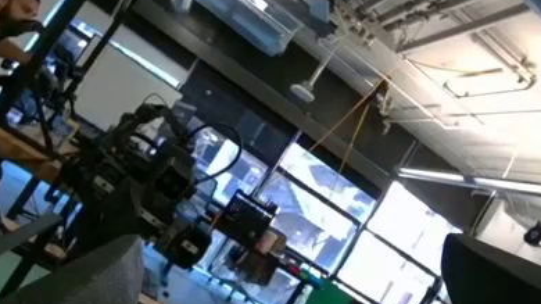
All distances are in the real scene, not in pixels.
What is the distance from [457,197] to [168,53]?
11.502ft

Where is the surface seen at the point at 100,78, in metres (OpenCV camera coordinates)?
(-1.670, -0.717, 4.445)

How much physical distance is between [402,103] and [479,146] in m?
0.885

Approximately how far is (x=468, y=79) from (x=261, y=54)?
2095mm

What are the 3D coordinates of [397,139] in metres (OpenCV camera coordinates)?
(1.408, -0.132, 5.054)

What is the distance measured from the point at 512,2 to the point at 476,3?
0.271m

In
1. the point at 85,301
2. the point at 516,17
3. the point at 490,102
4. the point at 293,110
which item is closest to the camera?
the point at 85,301

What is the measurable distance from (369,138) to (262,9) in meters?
1.774

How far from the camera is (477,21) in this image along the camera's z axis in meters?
3.392

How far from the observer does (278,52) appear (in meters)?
4.893

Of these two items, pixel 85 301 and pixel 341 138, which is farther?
pixel 341 138

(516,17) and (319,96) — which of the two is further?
(319,96)

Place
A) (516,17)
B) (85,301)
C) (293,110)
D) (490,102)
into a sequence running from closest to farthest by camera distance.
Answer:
(85,301), (516,17), (490,102), (293,110)

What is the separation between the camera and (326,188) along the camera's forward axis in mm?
4784

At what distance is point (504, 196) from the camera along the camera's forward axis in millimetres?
4659

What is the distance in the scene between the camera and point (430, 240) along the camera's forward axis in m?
4.804

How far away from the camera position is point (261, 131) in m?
4.807

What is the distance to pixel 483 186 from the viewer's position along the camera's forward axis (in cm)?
445.7

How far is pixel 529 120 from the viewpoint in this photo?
3.783m

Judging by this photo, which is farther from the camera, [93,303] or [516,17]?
[516,17]

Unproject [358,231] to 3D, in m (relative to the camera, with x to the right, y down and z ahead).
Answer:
(0.923, 0.834, 4.704)

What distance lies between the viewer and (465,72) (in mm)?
3917
